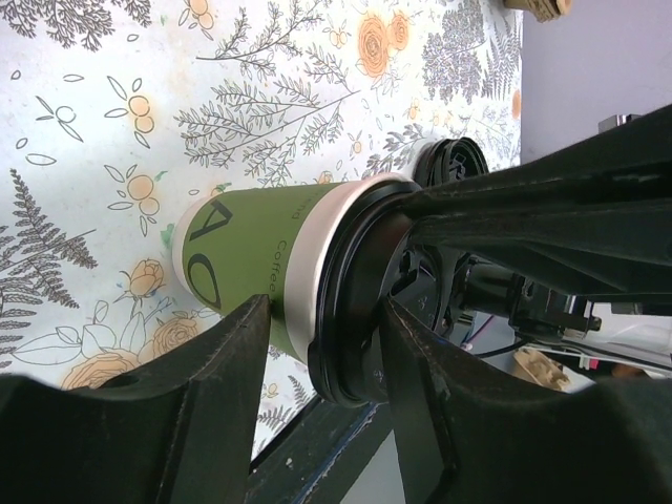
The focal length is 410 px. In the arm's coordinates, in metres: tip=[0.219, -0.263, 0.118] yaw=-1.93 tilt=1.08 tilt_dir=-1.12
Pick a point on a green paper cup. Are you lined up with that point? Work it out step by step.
Green paper cup: at (244, 244)
Spot straight below the gripper: (194, 273)
Error right in the picture ~ -0.006 m (measured parallel to the ground, though from here the point appears right of the landing spot)
Error up in the picture ~ 0.020 m
Picture right, in the arm's axes = (cos(yaw), sin(yaw)) = (cos(-1.93), sin(-1.93)) = (-0.352, -0.936)
Picture up, in the arm's axes = (-sin(yaw), cos(yaw)) = (0.936, -0.352)
Move = error right * picture right + error up * picture up = -0.006 * (-0.352, -0.936) + 0.020 * (0.936, -0.352) = (0.021, -0.001) m
Target = tip + move = (0.219, -0.263) + (0.021, -0.001) = (0.240, -0.264) m
Length of the move = sqrt(0.021**2 + (-0.001)**2) = 0.021 m
Lined up (within 0.02 m)? 0.021 >= 0.02, so no
